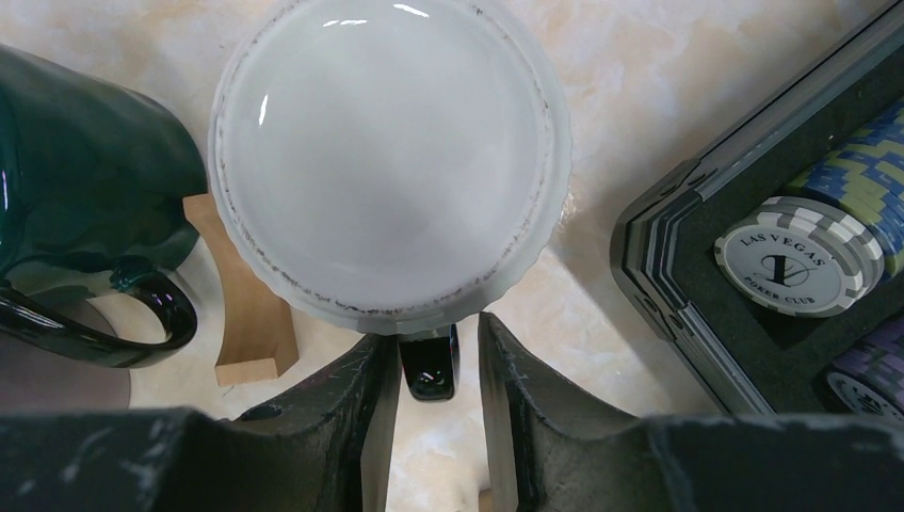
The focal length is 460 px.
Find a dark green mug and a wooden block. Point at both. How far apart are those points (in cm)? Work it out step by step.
Dark green mug: pixel (85, 181), depth ≈ 13.8 cm
Wooden block: pixel (245, 309), depth ≈ 19.1 cm
Gap across the image ≈ 5.1 cm
Depth gap = 19.1 − 13.8 = 5.3 cm
Distance = √(gap across the image² + depth gap²) = √(5.1² + 5.3²) = 7.4 cm
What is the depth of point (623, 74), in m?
0.190
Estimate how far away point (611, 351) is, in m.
0.199
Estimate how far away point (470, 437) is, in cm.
20.4
